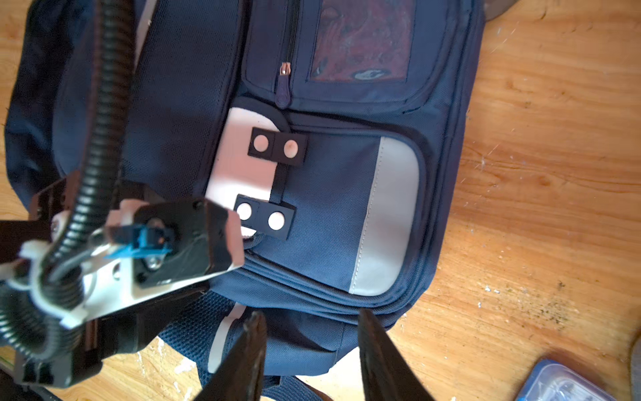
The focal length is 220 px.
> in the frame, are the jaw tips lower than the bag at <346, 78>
Yes.
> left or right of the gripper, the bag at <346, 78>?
Right.
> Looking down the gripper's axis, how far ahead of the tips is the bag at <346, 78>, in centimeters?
14.0 cm.
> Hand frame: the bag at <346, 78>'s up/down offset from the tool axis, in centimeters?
Up 8.3 cm.
